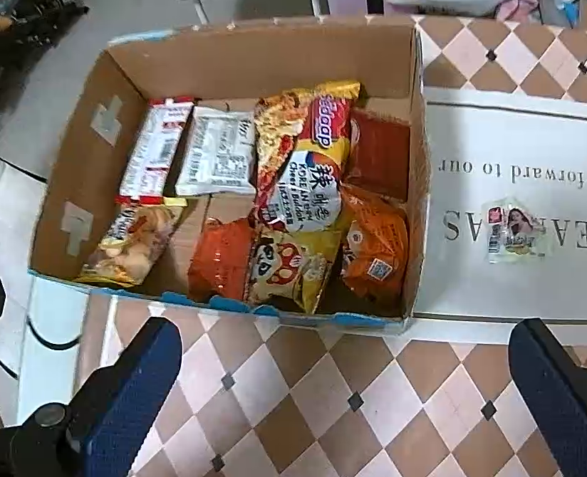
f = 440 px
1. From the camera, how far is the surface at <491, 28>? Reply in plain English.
Depth: 43.8 centimetres.
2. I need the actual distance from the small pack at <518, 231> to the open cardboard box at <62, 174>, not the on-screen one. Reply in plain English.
It comes to 42.1 centimetres.
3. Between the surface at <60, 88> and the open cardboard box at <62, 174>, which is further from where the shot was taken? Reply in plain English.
The more distant is the surface at <60, 88>.
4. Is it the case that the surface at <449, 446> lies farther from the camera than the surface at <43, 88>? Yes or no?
No.
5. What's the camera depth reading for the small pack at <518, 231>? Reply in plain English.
I'd estimate 34.1 centimetres.
